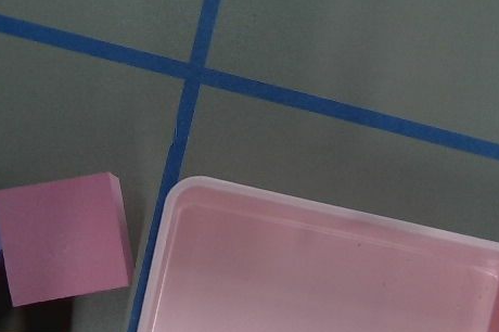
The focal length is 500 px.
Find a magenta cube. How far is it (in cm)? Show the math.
Pixel: (62, 229)
Endpoints: (54, 181), (73, 295)
Span in pixels = √((73 − 54)² + (295 − 181)²) = 116 px
Actual span ≈ 5.6 cm
Depth = focal length × actual span / span in pixels = 500 × 5.6 / 116 = 24.1 cm
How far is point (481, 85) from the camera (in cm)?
32.1
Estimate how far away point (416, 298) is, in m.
0.328
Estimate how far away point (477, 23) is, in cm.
31.8
